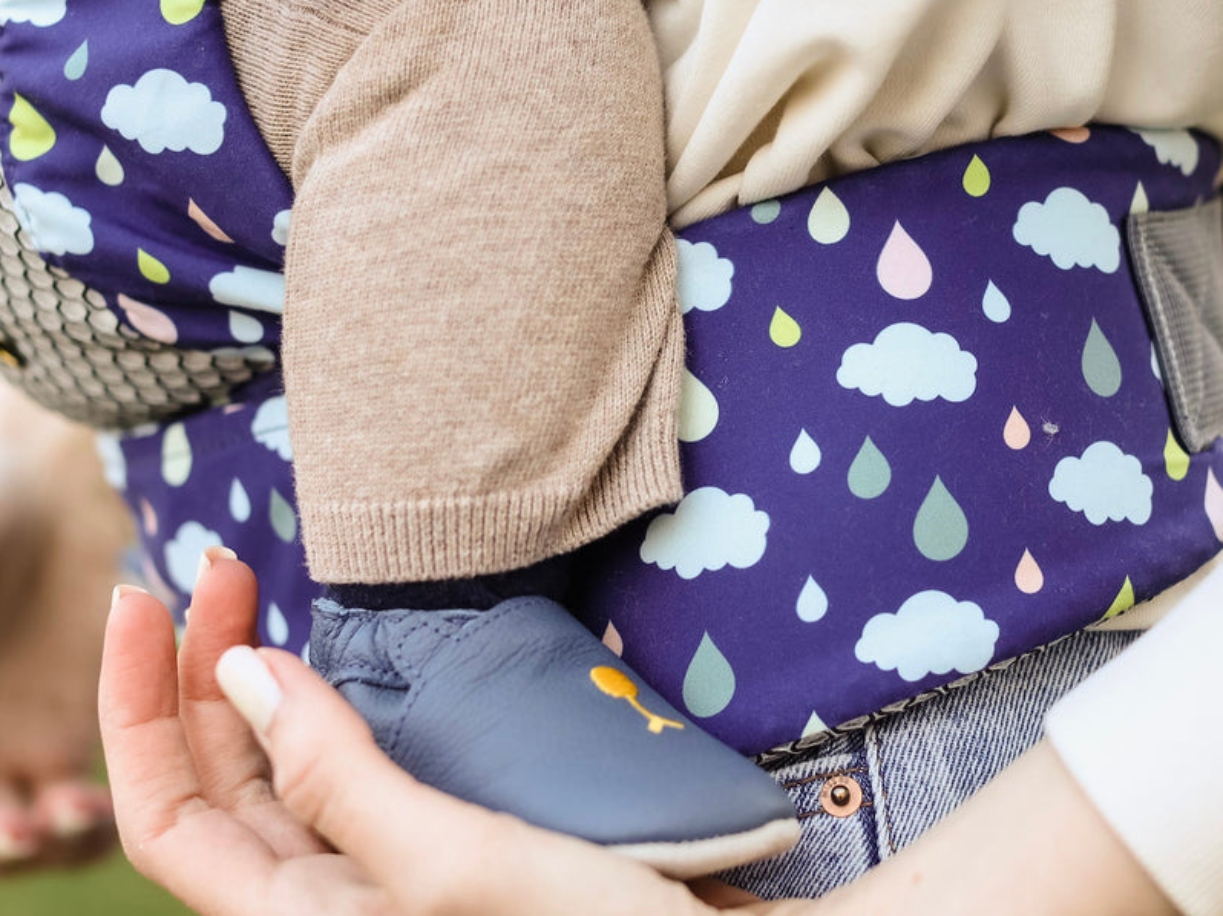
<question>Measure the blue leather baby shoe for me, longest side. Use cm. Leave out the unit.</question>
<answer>11.6</answer>
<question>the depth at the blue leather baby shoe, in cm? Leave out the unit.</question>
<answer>52.8</answer>
